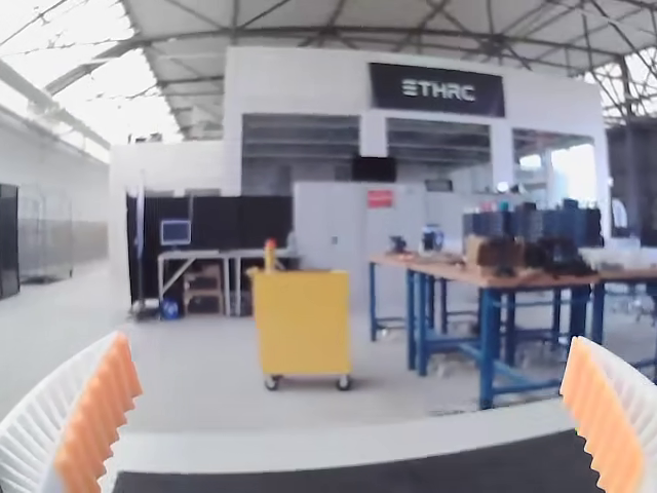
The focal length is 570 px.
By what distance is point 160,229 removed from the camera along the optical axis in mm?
7229

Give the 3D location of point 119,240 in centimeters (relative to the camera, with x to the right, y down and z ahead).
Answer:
(-363.0, -24.7, 810.5)

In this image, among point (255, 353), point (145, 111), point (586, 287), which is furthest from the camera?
point (145, 111)

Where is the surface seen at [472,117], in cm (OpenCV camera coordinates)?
(163.7, -192.3, 750.1)

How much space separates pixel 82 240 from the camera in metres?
8.518

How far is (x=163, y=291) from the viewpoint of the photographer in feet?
22.884

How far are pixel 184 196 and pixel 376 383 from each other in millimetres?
4270

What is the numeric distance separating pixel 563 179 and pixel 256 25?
4.640m

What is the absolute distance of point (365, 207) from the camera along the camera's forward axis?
24.979 feet

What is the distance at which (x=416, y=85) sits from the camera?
7.520 meters

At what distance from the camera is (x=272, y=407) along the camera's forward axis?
3754 millimetres

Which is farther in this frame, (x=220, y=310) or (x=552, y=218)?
(x=220, y=310)

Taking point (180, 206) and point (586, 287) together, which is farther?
point (180, 206)

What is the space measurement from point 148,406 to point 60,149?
6327 mm

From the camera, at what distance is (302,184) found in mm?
7592

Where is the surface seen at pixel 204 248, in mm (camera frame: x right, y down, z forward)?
(-1995, -117, 7364)

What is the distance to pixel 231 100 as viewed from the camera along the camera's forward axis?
743.2 centimetres

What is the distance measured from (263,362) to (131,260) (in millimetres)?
3717

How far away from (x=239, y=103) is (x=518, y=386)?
221.07 inches

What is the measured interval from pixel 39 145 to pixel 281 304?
6.007 m

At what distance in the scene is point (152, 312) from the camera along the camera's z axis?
7001mm

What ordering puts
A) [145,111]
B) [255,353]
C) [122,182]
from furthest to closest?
[145,111] > [122,182] > [255,353]

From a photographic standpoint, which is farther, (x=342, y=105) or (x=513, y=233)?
(x=342, y=105)
